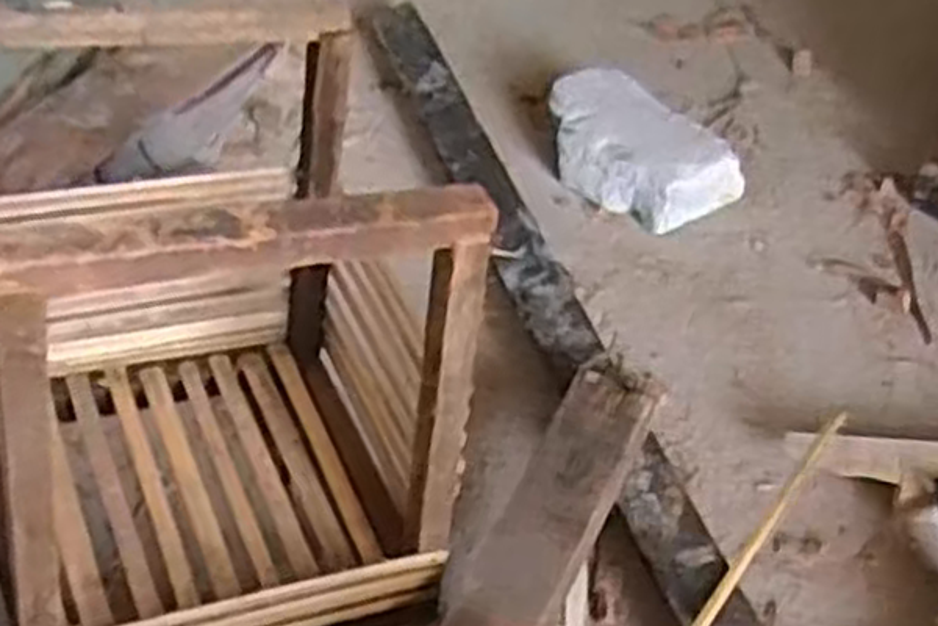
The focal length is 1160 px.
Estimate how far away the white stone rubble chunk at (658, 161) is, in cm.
119.8
